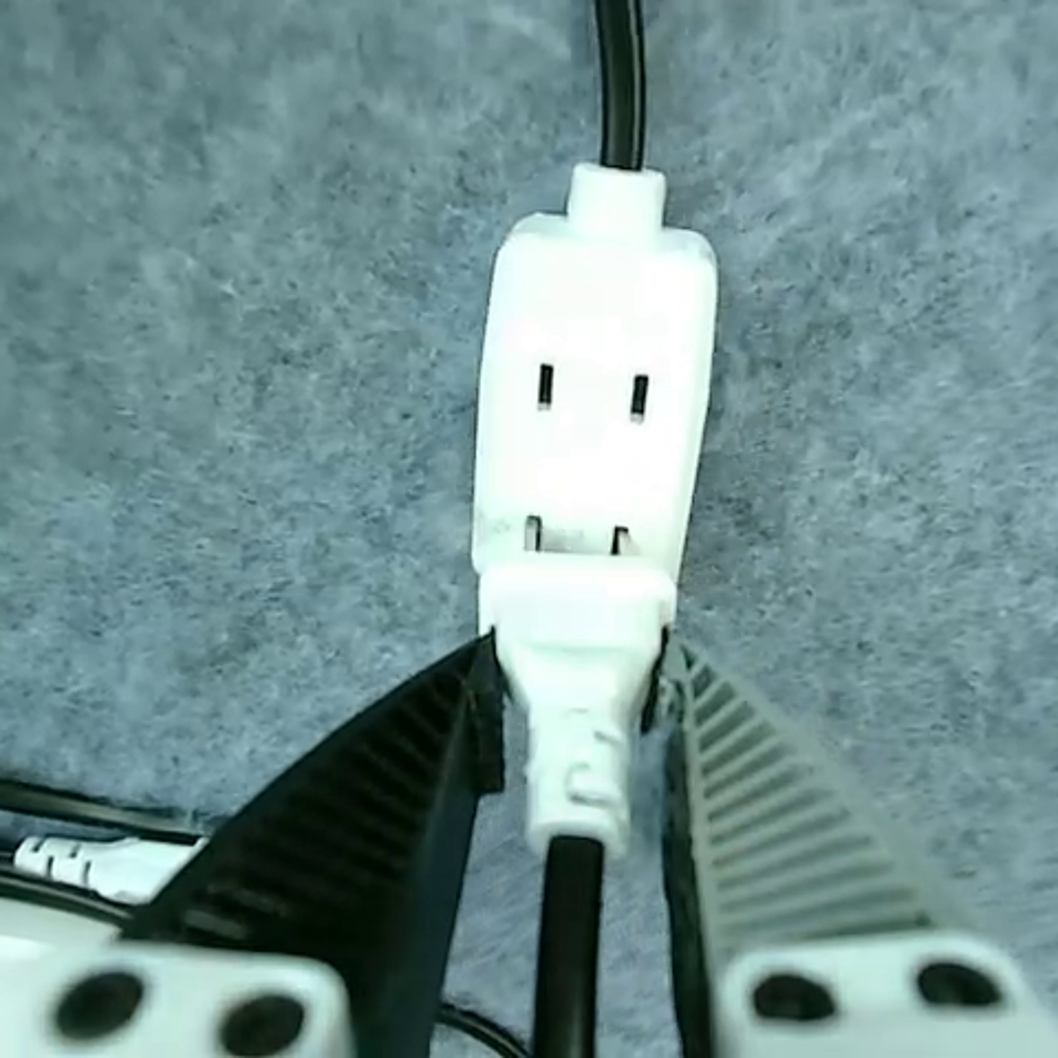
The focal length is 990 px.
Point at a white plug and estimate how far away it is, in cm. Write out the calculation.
Position in the image: (602, 307)
Endpoints: (548, 844), (615, 170)
Size in pixels = √((615 − 548)² + (844 − 170)²) = 677 px
Real size ≈ 8.1 cm
Depth = focal length × real size / size in pixels = 990 × 8.1 / 677 = 11.8 cm
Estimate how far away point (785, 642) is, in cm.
17.0
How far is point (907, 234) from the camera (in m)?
0.14
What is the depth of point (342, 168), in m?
0.14
